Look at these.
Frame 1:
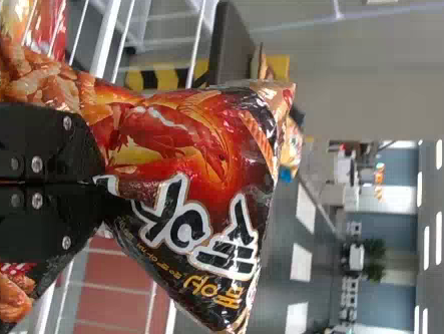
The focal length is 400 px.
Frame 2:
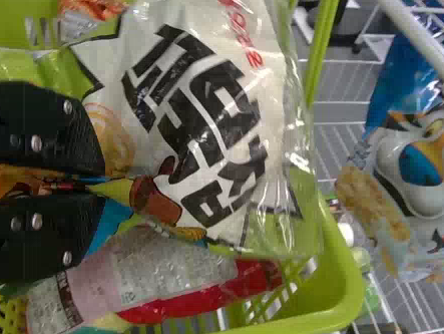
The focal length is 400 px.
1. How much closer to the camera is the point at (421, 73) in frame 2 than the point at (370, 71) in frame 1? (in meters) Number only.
1.15
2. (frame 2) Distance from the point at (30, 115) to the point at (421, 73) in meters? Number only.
0.40
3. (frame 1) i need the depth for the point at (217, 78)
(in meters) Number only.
1.14
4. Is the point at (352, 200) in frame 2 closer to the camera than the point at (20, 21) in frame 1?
No.
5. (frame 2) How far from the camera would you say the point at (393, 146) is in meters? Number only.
0.44
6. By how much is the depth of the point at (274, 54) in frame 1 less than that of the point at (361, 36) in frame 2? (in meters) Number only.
0.44
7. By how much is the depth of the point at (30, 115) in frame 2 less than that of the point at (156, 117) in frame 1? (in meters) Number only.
0.04
